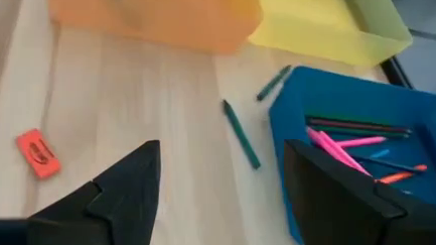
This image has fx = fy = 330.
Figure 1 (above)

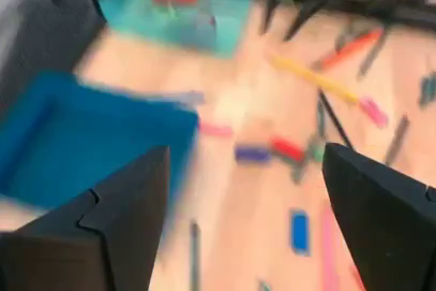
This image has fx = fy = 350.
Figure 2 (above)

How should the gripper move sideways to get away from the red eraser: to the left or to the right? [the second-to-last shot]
right
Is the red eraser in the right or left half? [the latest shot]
right
